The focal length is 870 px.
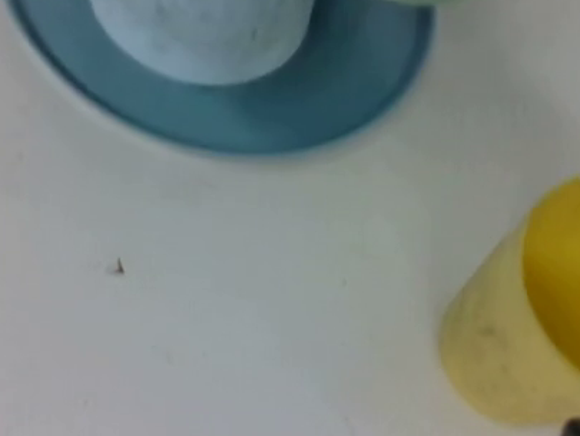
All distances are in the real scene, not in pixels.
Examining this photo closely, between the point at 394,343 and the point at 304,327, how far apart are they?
1.46 inches

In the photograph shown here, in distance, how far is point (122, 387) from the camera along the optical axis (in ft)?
1.008

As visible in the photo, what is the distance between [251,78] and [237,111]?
0.136 ft

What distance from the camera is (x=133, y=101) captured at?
14.00 inches

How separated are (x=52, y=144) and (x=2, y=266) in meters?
0.054

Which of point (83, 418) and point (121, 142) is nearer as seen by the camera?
point (83, 418)

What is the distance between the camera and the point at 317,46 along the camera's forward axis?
0.392 meters

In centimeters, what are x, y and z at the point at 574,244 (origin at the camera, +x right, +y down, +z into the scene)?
(10.4, 1.0, 31.9)

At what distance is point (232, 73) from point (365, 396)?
131mm

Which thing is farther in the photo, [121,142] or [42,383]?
[121,142]

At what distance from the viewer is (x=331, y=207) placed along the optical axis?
36.0 cm

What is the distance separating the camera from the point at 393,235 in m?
0.362

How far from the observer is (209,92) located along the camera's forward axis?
0.367m

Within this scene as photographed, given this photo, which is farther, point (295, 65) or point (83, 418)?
point (295, 65)

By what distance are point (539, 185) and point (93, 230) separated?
0.198 meters

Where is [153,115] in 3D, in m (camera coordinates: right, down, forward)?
(-0.055, -0.042, 0.355)

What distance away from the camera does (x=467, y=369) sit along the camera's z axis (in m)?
0.325

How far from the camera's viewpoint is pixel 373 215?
36.3 centimetres

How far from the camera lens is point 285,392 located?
0.322 m

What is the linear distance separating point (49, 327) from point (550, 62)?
0.266 meters

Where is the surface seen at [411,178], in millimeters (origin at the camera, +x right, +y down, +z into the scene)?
(52, -17, 376)
